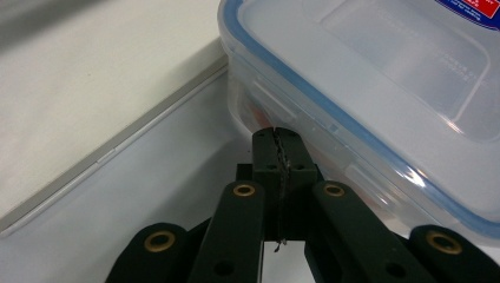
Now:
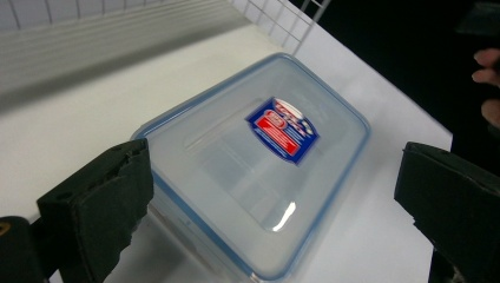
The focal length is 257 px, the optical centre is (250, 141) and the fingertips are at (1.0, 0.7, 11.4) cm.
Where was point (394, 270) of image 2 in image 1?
out of view
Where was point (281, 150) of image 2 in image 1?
[470, 10]
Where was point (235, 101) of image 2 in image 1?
out of view
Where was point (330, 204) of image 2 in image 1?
out of view
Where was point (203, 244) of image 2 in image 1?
[363, 161]
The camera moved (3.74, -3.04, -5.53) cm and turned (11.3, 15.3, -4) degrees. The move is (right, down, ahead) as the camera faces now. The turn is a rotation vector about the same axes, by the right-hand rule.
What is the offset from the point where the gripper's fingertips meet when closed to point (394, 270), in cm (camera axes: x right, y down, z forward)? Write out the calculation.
In image 1: out of view, so can't triangulate
Estimated depth ≈ 24.7 cm
Right of the camera ≈ 14.0 cm
Down from the camera ≈ 12.5 cm
Offset = (right, down, depth) - fingertips = (14.0, 12.5, 24.7) - (1.0, 0.7, 11.4) = (13.0, 11.8, 13.3) cm
Would closing now pinch that exact spot? no
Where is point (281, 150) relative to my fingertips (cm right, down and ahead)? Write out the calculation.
In image 1: (470, 10)
Lens distortion: small
With the camera's turn undone = (470, 10) rotated by (-11.3, -15.3, 4) degrees = (367, 94)
Shift in x = 367 - 281 = 86 px
Pixels from centre = 367 - 250 = 117 px
Depth = (focal length · move right - pixels from centre · move ahead) / shift = (257 · 3.74 - 117 · (-5.53)) / 86 = (961.18 - (-647.01)) / 86 = 1608.19 / 86 = 18.7 cm
Right of the camera = (x - centre x) · depth / focal length = (281 - 250) · 18.7 / 257 = 2.3 cm
Down from the camera = (y - centre y) · depth / focal length = (150 - 141) · 18.7 / 257 = 0.7 cm
Offset = (right, down, depth) - fingertips = (2.3, 0.7, 18.7) - (1.0, 0.7, 11.4) = (1.3, 0.0, 7.3) cm
Would closing now pinch that exact spot? no
